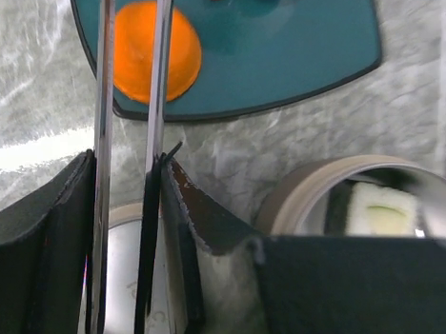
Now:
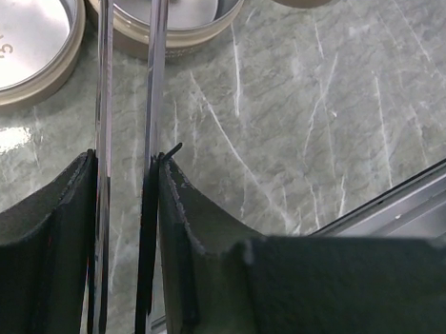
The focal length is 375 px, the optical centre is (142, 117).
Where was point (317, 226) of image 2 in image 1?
out of view
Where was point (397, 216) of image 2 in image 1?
out of view
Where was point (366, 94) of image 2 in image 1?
out of view
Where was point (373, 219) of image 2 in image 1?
out of view
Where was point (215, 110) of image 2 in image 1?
out of view
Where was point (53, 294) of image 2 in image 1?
on the gripper
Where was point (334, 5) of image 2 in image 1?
out of view
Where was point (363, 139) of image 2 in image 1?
out of view
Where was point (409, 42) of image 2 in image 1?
out of view
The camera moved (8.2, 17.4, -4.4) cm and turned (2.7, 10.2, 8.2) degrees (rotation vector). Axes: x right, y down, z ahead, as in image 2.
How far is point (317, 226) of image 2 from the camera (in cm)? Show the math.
Same point in image 1: out of view, so can't triangulate
Depth by eye ≈ 28.1 cm
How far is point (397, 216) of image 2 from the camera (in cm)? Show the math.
Same point in image 1: out of view, so can't triangulate
Depth by eye ≈ 29.4 cm
